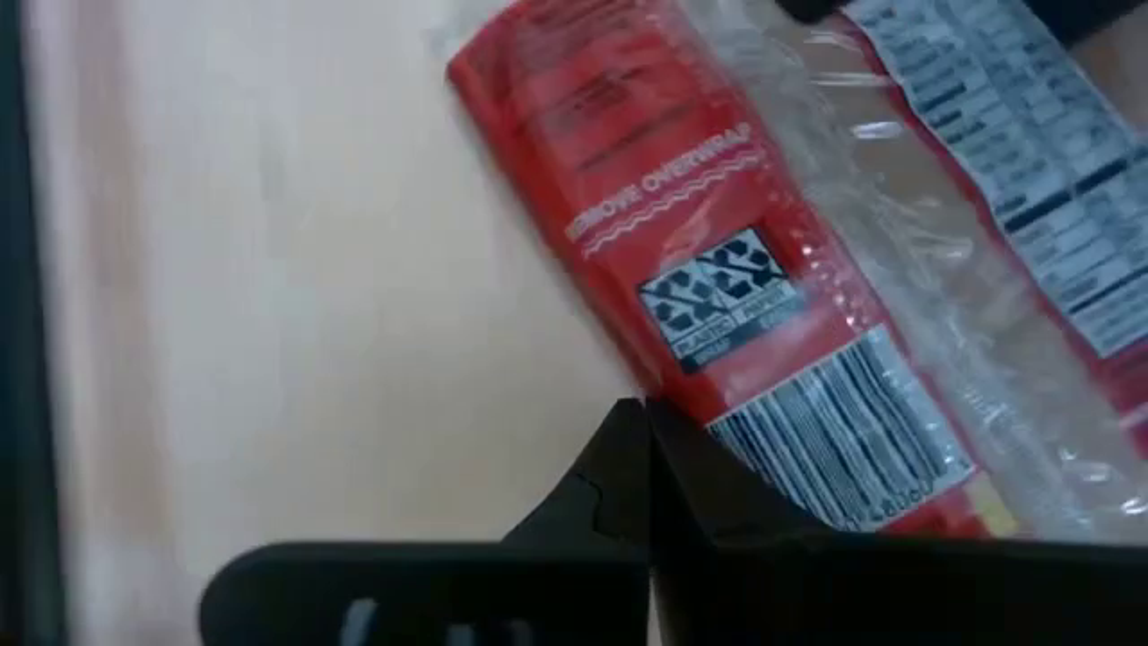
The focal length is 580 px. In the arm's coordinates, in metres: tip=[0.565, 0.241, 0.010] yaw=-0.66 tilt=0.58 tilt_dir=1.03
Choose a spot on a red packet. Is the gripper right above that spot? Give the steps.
Red packet: pixel (720, 323)
Going straight down, the gripper lands at: (637, 425)
Offset right in the picture ≈ 0.016 m
Offset up in the picture ≈ 0.017 m
Picture right, in the arm's axes = (cos(yaw), sin(yaw)) = (cos(-0.66), sin(-0.66)) = (0.790, -0.613)
Picture up, in the arm's axes = (-sin(yaw), cos(yaw)) = (0.613, 0.790)
Move = offset right × picture right + offset up × picture up = 0.016 × (0.790, -0.613) + 0.017 × (0.613, 0.790) = (0.023, 0.004) m
Target = tip + move = (0.565, 0.241) + (0.023, 0.004) = (0.588, 0.245) m
Distance to move = √(0.023² + 0.004²) = 0.023 m
Lined up (within 0.02 m)? 0.023 ≥ 0.02, so no
